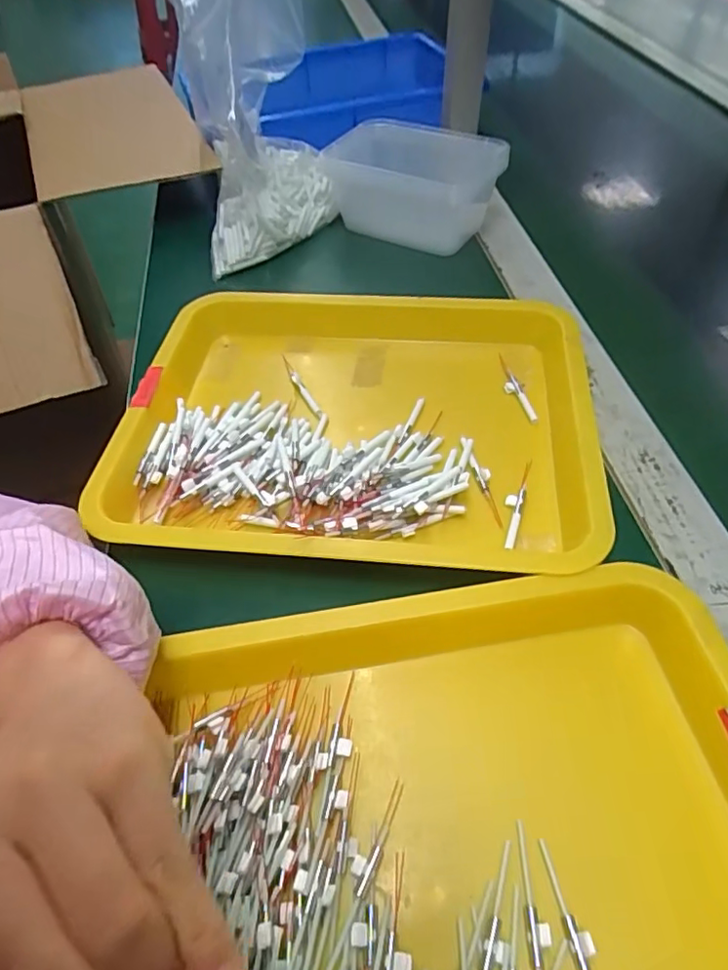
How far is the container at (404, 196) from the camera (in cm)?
63.2
